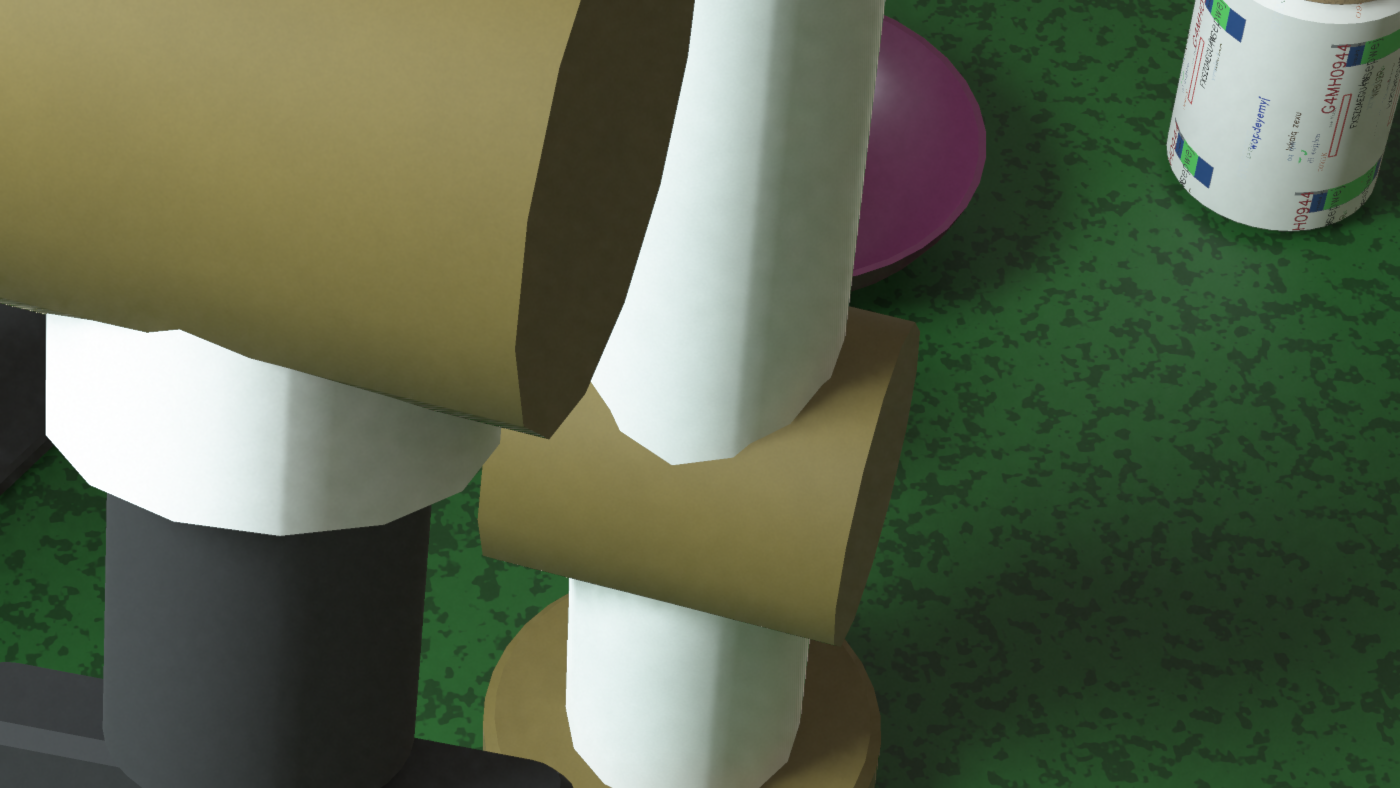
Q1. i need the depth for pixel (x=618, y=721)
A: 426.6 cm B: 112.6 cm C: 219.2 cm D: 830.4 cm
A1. B

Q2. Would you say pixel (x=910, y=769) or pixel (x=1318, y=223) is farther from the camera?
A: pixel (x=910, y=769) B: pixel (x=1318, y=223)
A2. B

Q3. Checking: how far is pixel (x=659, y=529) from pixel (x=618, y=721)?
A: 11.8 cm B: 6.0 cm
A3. A

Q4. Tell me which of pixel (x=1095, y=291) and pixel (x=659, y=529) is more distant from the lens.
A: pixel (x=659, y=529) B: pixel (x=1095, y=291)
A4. B

